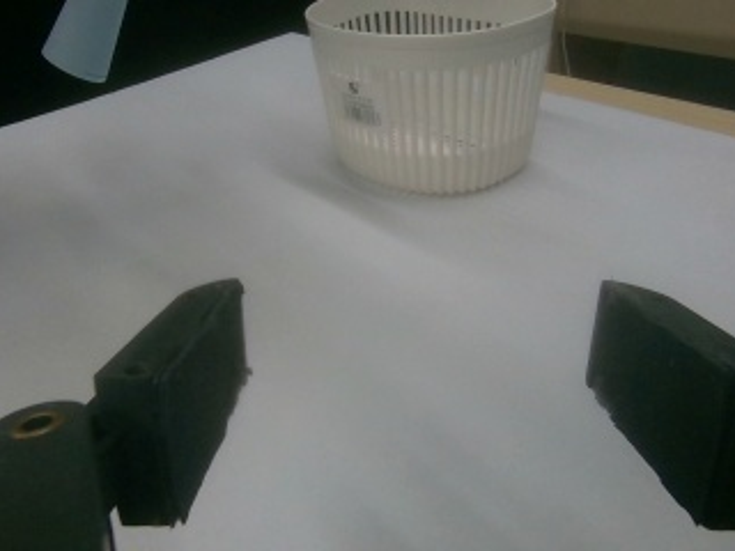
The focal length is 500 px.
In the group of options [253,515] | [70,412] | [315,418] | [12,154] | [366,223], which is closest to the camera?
[70,412]

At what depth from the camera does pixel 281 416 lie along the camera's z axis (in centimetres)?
21.2

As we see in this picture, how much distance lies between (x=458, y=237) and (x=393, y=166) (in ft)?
0.218

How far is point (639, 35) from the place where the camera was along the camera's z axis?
1.465m

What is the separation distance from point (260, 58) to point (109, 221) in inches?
12.64

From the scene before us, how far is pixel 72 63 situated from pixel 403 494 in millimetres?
260

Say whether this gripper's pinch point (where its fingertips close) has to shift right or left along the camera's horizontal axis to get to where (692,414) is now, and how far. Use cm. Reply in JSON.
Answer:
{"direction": "right", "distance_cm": 3.7}

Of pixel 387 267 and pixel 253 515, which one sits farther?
pixel 387 267

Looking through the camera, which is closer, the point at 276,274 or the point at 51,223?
the point at 276,274

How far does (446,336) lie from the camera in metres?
0.238

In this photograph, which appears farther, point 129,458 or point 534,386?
point 534,386

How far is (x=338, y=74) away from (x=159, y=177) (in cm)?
16.7

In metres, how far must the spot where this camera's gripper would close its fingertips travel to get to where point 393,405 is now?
0.111

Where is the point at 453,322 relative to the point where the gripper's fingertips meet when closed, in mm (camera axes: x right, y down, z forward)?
(32, 17, 132)

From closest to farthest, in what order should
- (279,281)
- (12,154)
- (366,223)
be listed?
(279,281)
(366,223)
(12,154)

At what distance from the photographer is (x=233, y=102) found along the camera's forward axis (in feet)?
1.581

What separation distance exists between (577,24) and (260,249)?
1.639m

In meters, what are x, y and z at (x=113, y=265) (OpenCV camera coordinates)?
(-0.153, -0.006, 0.302)

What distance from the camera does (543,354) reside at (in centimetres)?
22.5

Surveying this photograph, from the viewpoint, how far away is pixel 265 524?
0.179 metres

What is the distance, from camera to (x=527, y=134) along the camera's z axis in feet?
1.064

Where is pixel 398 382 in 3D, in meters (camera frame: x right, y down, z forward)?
(0.014, 0.047, 0.220)

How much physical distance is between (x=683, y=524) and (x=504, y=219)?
18.3 cm

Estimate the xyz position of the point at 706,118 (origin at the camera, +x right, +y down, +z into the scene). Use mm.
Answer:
(267, -124, 388)

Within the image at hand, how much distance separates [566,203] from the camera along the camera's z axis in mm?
313

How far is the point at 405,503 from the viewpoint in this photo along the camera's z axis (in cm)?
18.0

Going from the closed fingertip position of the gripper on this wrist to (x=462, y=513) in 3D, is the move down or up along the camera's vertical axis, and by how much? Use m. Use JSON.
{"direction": "down", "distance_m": 0.078}
